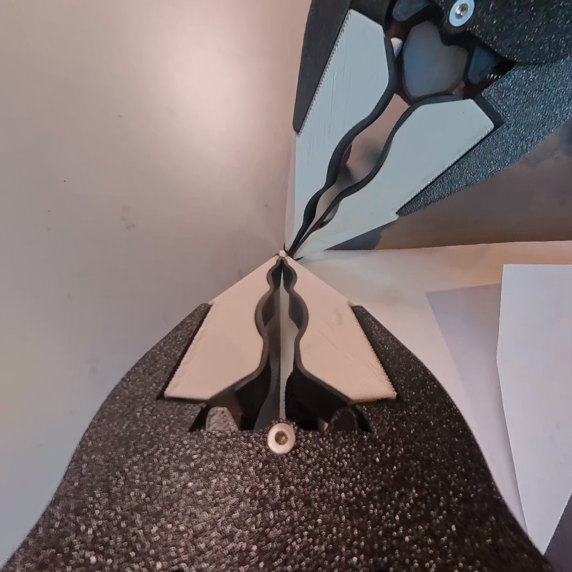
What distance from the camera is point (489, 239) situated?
165 mm

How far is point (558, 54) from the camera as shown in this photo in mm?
66

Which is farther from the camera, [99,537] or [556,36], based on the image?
[556,36]

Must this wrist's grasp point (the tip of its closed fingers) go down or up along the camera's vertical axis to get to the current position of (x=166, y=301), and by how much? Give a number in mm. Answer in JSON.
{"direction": "down", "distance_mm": 24}

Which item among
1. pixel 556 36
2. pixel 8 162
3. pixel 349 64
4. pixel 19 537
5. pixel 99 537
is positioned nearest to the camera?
pixel 99 537

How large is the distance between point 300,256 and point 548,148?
0.21 m

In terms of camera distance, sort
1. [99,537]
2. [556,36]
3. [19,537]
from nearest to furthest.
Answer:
[99,537] < [556,36] < [19,537]

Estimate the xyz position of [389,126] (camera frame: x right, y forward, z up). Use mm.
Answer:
(76, 176, 117)

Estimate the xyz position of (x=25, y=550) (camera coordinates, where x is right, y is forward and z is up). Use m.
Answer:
(-0.045, 0.041, -0.045)

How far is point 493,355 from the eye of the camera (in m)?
0.15

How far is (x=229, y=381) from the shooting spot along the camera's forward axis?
0.07m

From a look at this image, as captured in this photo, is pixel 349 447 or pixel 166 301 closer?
pixel 349 447

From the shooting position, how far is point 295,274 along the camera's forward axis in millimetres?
118

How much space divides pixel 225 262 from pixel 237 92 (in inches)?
4.96

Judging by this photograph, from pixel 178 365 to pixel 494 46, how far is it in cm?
13.2

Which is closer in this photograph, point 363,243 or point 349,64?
point 349,64

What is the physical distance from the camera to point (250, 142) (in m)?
0.17

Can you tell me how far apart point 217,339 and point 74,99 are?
20.6 cm

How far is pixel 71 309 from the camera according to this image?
14.1cm

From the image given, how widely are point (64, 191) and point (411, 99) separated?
20.4 centimetres

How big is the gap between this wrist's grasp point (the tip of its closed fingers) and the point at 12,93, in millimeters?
217

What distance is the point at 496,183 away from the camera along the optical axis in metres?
0.17

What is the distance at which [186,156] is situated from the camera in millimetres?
162

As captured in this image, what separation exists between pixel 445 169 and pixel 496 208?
11.7 centimetres

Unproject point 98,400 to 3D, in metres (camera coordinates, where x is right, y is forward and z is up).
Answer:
(-0.105, 0.134, -0.064)

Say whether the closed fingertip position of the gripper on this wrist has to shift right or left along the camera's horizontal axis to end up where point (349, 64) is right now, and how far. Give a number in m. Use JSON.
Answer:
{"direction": "right", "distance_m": 0.023}

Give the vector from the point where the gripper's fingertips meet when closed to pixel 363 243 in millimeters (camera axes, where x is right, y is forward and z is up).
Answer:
(51, 7, 14)
